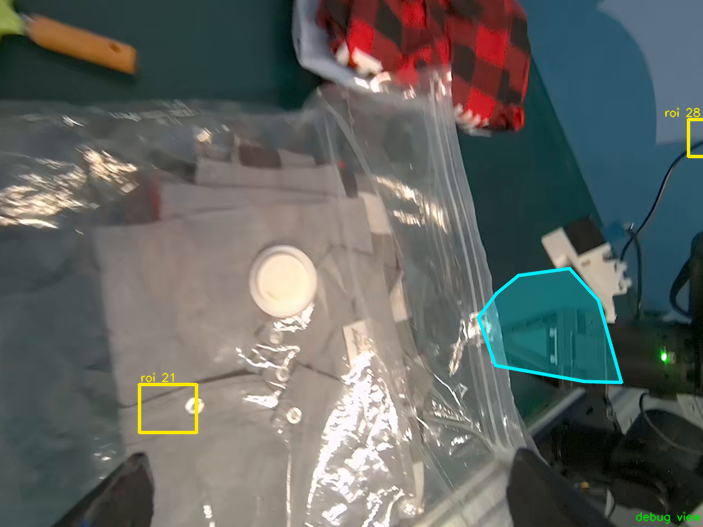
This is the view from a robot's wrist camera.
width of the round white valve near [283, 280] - 5.5 centimetres
